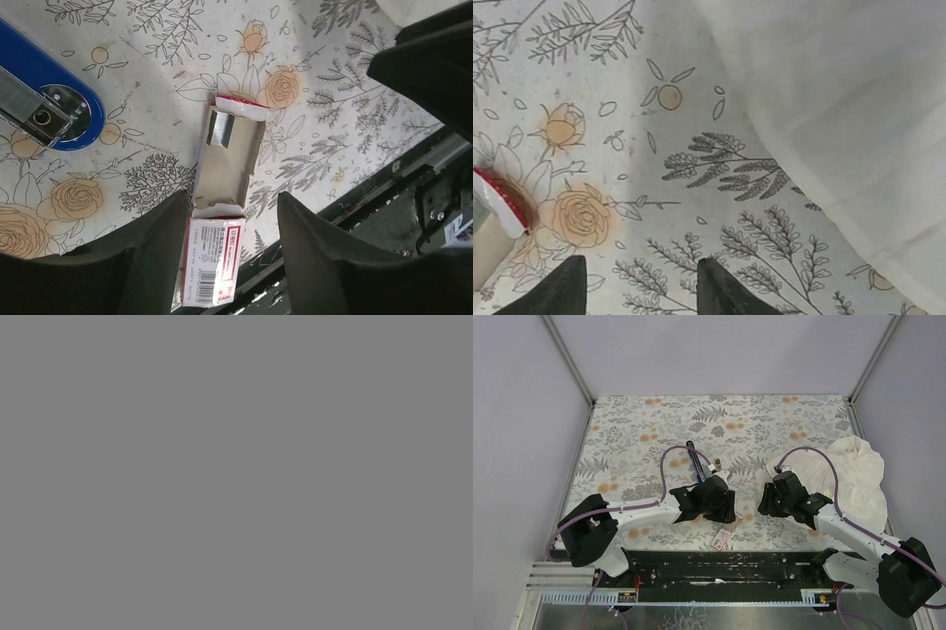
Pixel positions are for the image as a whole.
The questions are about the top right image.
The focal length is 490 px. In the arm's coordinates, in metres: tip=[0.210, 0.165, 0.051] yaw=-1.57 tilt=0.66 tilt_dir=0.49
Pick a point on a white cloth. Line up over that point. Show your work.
White cloth: at (862, 92)
Going straight down, the gripper lands at: (684, 221)
Error right in the picture: about 0.059 m
Error up in the picture: about 0.052 m
Picture right, in the arm's axes = (cos(yaw), sin(yaw)) = (cos(-1.57), sin(-1.57)) = (0.001, -1.000)
Picture up, in the arm's axes = (-sin(yaw), cos(yaw)) = (1.000, 0.001)
Move = error right * picture right + error up * picture up = 0.059 * (0.001, -1.000) + 0.052 * (1.000, 0.001) = (0.052, -0.059) m
Goal = tip + move = (0.210, 0.165) + (0.052, -0.059) = (0.262, 0.106) m
Length of the move = sqrt(0.052^2 + (-0.059)^2) = 0.079 m
Lined up to begin with (within 0.02 m)? 0.079 >= 0.02, so no
